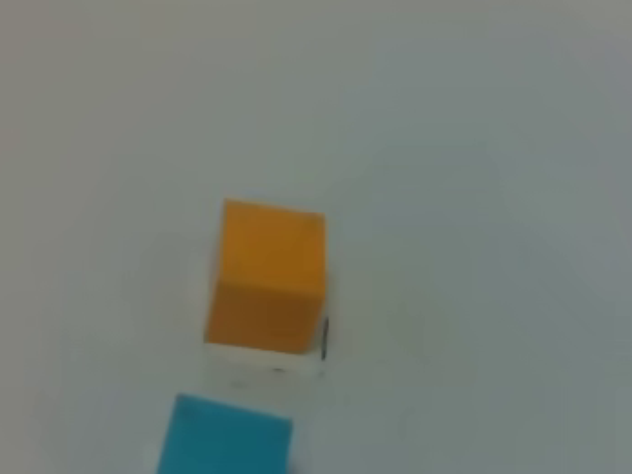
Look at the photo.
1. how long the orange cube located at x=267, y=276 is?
5.7 cm
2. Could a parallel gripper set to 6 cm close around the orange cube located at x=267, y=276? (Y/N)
Y
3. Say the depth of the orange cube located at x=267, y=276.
40.6 cm
